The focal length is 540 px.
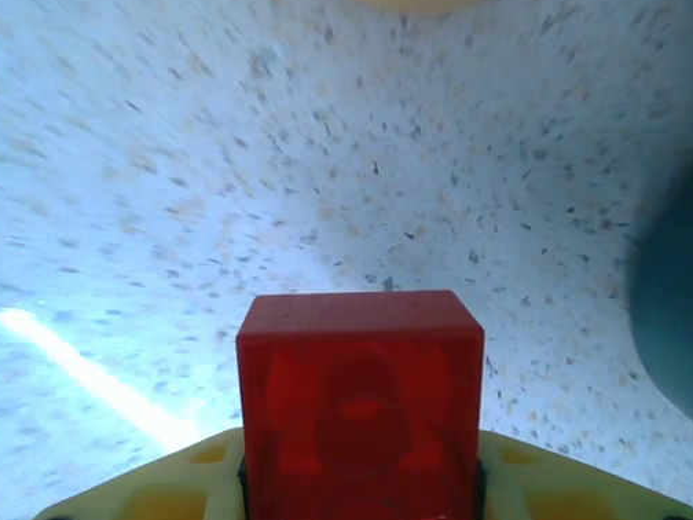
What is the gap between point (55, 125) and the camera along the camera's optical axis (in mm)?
151

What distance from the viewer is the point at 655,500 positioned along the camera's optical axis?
65 mm

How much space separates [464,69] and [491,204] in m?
0.04

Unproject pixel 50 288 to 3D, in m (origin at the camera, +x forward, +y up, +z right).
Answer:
(0.158, -0.008, -0.087)

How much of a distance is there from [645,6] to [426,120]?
6.9 cm

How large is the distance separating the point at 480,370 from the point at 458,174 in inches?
3.76

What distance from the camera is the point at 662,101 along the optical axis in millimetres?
152

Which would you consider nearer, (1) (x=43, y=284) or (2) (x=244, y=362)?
(2) (x=244, y=362)

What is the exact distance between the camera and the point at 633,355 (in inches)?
6.44

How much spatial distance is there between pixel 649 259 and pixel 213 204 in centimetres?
12.6

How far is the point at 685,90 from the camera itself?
15.2 cm

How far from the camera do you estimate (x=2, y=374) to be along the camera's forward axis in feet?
0.53

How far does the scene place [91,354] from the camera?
161 mm

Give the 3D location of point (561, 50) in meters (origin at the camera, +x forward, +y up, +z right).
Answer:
(0.150, 0.059, 0.061)

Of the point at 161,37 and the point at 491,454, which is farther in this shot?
the point at 161,37

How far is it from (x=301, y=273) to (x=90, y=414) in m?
0.08

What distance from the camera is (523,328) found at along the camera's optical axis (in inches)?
6.36

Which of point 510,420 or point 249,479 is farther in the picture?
point 510,420

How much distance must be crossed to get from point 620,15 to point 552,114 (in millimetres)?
33

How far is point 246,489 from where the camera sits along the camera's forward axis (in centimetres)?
7.2

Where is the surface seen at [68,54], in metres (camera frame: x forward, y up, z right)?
(0.148, 0.057, -0.077)
